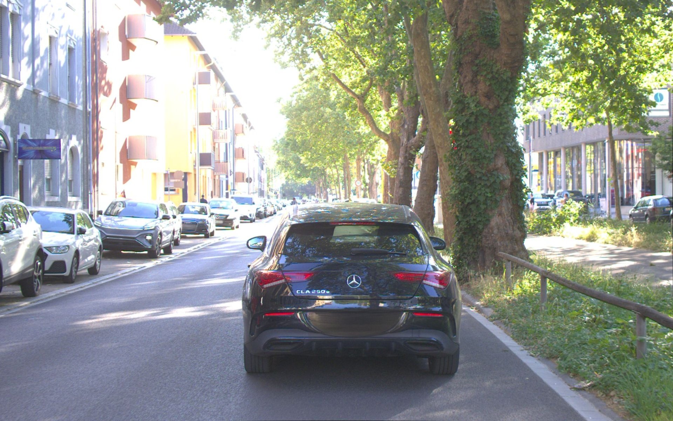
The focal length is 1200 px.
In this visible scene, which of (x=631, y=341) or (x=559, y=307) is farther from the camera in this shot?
(x=559, y=307)

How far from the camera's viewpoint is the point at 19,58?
3516cm

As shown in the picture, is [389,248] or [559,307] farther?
[559,307]

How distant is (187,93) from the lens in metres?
79.9

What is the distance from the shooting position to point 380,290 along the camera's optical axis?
29.0 ft

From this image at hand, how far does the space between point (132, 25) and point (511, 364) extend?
1768 inches

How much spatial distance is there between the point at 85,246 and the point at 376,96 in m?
35.9

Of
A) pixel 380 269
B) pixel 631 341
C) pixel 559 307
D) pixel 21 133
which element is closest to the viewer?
pixel 380 269

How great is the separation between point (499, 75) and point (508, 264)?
2.99 m

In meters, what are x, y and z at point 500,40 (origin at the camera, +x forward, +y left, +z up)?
(19.04, -2.64, 2.61)

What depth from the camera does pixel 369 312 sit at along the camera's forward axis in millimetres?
8740

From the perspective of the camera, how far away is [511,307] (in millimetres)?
15690

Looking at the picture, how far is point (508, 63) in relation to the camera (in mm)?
18853

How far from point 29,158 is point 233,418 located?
28.9 m

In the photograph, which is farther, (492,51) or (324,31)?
(324,31)

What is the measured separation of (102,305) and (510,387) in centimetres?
972

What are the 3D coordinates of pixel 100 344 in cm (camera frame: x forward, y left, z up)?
(1259, 245, -144)

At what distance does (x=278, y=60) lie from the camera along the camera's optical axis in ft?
190

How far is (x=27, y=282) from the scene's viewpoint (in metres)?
19.2

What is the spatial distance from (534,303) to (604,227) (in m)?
19.3

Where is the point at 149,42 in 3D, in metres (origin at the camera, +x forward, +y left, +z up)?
(56.44, 8.71, 7.63)

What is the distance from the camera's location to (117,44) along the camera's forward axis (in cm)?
5025

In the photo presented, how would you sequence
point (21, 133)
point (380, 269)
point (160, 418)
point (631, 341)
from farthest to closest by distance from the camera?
point (21, 133) → point (631, 341) → point (380, 269) → point (160, 418)
